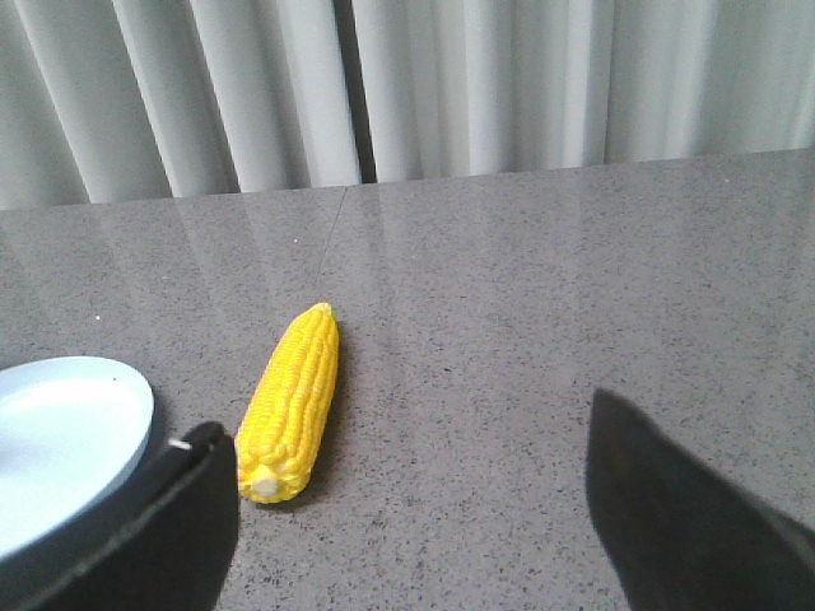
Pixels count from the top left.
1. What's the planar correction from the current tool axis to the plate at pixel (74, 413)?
24 cm to the left, 17 cm down.
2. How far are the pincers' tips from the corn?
Approximately 25 cm.
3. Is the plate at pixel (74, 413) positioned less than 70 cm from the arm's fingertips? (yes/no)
Yes.
